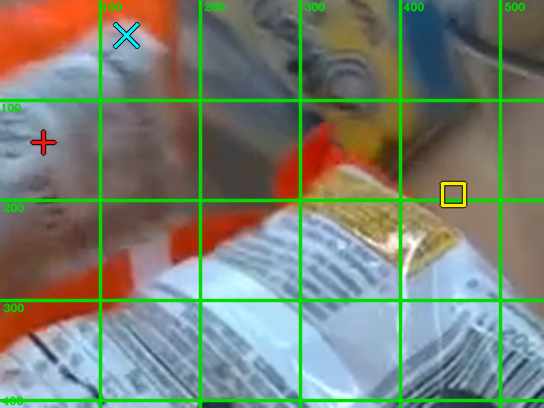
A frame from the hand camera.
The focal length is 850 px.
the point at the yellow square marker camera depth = 11 inches
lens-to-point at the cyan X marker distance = 7 inches
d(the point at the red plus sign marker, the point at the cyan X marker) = 1 inch
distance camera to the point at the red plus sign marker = 6 inches
